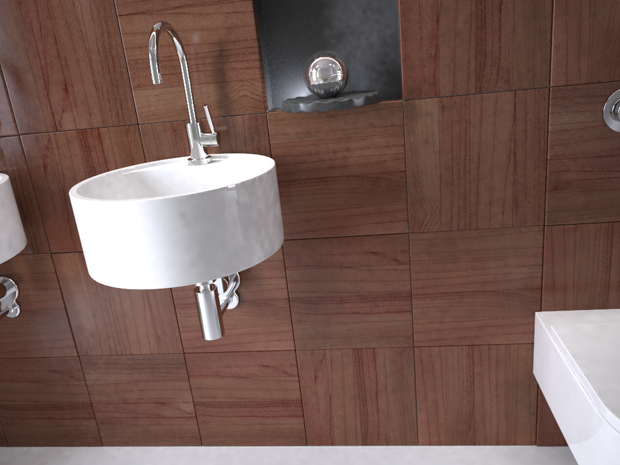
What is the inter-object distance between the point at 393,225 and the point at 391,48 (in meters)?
0.42

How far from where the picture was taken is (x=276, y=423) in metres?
1.55

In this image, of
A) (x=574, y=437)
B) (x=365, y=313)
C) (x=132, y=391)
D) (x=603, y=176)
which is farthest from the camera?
(x=132, y=391)

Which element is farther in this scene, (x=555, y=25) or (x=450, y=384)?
(x=450, y=384)

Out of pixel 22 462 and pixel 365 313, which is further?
pixel 22 462

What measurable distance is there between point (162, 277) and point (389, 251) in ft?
1.95

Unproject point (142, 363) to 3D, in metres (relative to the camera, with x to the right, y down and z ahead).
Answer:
(-0.48, 0.37, 1.54)

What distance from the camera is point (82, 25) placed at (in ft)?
4.09

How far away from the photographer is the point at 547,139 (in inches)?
47.8

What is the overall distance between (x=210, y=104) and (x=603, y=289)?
1.04 metres

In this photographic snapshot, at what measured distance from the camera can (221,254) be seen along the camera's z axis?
99 centimetres

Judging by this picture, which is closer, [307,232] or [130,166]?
[130,166]

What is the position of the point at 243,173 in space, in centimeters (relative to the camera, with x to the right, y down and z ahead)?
(-15, -14, 124)

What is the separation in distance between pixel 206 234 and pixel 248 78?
456 millimetres

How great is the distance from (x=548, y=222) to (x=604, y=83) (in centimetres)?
32

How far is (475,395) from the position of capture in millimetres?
1448

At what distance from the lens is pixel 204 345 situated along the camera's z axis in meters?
1.49

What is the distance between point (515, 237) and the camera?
1295mm

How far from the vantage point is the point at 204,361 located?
59.5 inches

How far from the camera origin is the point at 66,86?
130cm

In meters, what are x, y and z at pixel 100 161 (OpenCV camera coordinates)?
(-0.52, -0.18, 1.35)

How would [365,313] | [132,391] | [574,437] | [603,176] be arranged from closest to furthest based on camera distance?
[574,437] → [603,176] → [365,313] → [132,391]

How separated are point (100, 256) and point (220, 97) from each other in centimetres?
48
